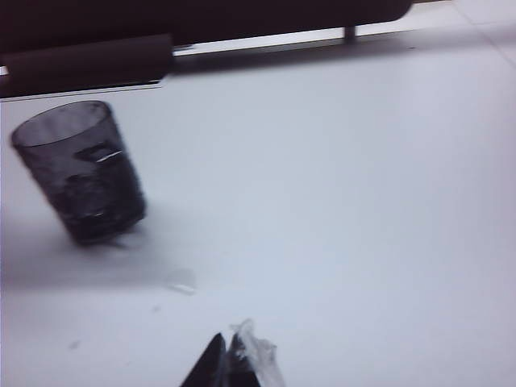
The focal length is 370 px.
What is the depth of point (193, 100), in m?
0.54
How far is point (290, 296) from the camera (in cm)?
24.5
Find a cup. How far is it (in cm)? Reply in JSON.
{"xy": [81, 168], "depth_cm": 27.6}
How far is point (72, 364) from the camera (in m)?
0.23
